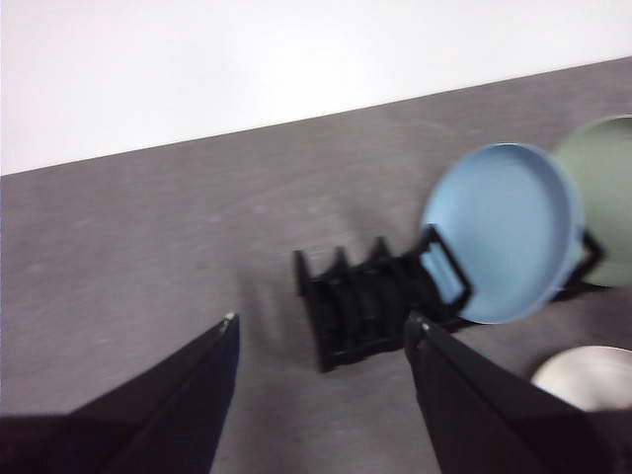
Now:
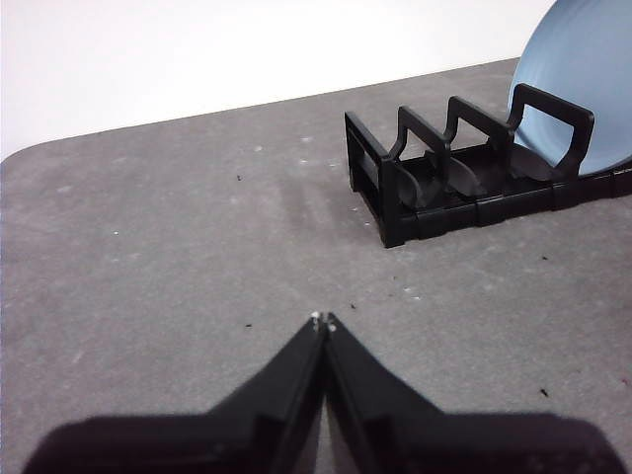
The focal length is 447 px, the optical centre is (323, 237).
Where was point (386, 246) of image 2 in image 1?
[322, 370]
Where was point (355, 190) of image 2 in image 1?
[299, 295]
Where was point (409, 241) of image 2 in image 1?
[338, 366]
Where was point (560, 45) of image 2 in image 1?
[467, 188]
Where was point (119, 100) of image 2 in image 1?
[69, 137]
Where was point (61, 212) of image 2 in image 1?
[46, 304]
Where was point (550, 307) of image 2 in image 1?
[423, 445]
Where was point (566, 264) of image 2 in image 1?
hidden
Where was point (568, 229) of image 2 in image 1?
hidden
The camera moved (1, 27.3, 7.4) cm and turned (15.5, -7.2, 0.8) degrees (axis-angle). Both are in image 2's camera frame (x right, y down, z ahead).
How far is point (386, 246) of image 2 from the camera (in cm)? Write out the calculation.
Same point in image 1: (322, 370)
Lens distortion: small
Without the rotation = (322, 370) rotated by (-15.5, 7.2, -0.8) degrees = (385, 519)
Shift in y = 519 − 246 = 273 px
Pixels from centre = 519 − 237 = 282 px
Depth = (focal length × move down − pixels from centre × move ahead) / shift = (447 × 27.3 − 282 × 7.4) / 273 = (12203.1 − 2086.8) / 273 = 10116.3 / 273 = 37.1 cm
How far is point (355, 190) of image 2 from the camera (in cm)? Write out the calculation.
Same point in image 1: (299, 295)
Lens distortion: small
Without the rotation = (299, 295) rotated by (-15.5, 7.2, -0.8) degrees = (358, 426)
Shift in y = 426 − 190 = 236 px
Pixels from centre = 426 − 237 = 189 px
Depth = (focal length × move down − pixels from centre × move ahead) / shift = (447 × 27.3 − 189 × 7.4) / 236 = (12203.1 − 1398.6) / 236 = 10804.5 / 236 = 45.8 cm
